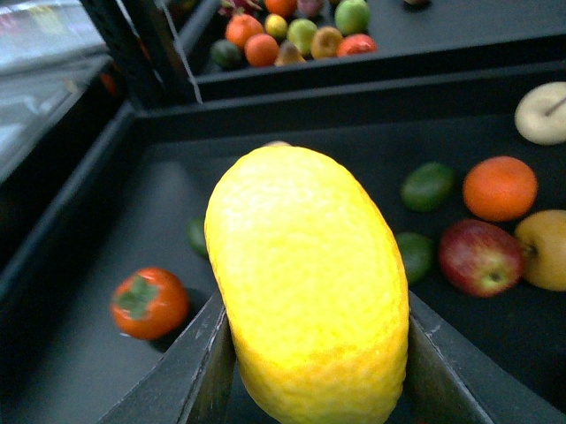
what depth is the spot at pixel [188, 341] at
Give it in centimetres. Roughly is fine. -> 7
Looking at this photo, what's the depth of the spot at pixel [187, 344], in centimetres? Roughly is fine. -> 7
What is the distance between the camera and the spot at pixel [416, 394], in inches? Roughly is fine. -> 3
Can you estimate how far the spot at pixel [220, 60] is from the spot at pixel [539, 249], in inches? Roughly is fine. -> 31
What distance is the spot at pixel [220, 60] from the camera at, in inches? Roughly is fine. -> 34
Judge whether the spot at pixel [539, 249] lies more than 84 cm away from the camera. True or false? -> False
